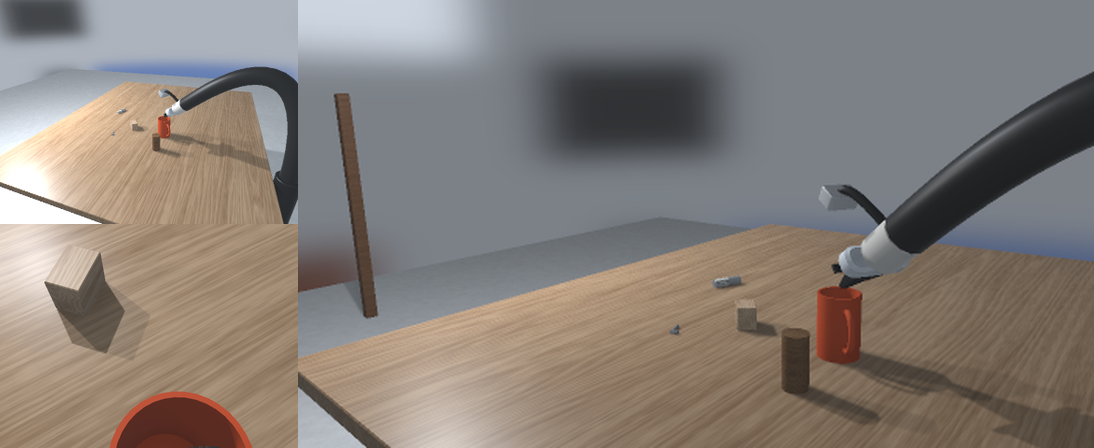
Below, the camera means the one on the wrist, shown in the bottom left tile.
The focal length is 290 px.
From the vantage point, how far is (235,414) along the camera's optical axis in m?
0.238

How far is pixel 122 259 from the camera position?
32.0 cm

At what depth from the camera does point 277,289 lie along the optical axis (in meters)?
0.303

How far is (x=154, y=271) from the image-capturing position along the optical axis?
1.025ft

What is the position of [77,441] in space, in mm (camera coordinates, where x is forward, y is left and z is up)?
(225, 57, -84)

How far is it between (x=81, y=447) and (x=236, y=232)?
0.288 m

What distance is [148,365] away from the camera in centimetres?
25.8

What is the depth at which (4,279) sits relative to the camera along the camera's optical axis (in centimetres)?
30.3

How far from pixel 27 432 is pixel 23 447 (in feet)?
0.038

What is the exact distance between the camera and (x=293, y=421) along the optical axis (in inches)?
9.29

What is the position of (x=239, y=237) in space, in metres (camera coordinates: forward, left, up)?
(0.339, -0.105, 0.114)

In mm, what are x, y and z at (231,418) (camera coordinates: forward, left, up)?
(136, -39, -40)

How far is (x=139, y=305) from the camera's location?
29.0 centimetres

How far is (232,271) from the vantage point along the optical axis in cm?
31.4
